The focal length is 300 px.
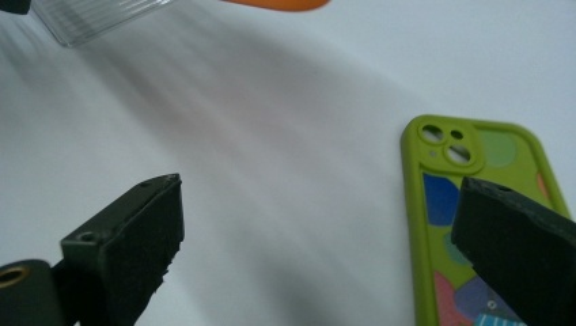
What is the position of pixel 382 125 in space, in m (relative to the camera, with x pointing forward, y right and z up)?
(0.189, 0.061, 0.024)

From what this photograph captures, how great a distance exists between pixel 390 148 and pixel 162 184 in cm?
14.0

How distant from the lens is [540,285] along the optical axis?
0.208ft

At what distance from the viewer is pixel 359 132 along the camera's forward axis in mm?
186

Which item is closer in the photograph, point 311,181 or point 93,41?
point 311,181

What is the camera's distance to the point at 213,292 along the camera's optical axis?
0.138 m

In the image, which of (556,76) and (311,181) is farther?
(556,76)

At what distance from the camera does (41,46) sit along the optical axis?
0.240m

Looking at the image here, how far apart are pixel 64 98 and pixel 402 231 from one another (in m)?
0.239

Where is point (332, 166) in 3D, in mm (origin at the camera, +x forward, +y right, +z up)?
(173, 26, -2)

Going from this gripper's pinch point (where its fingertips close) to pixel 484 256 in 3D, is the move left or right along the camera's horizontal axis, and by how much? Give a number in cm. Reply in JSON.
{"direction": "right", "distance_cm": 4.4}

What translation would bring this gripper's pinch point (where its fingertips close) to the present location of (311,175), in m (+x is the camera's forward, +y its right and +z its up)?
(0.058, 0.005, -0.001)

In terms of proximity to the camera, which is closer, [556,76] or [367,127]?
[367,127]

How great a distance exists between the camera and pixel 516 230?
6.8cm

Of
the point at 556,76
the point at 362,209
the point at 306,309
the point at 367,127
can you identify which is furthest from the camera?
the point at 556,76

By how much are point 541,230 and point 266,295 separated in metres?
0.109

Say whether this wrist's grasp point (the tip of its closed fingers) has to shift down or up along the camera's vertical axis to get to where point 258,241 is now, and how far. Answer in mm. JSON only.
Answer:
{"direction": "down", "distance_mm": 33}

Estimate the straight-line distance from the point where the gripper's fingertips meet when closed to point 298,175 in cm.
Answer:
5.8

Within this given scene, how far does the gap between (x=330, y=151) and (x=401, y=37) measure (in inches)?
5.15

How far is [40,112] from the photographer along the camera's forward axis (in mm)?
201

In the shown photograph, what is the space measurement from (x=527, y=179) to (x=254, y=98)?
0.547 feet

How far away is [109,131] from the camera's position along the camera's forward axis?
19.1 cm

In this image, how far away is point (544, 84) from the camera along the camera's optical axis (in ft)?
0.678

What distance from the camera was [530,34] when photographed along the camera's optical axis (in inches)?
9.36

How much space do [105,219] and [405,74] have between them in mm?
212

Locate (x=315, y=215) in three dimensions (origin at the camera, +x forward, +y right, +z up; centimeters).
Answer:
(15.7, 1.5, -2.8)

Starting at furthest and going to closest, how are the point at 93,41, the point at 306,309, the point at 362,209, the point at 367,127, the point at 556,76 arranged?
the point at 93,41 → the point at 556,76 → the point at 367,127 → the point at 362,209 → the point at 306,309
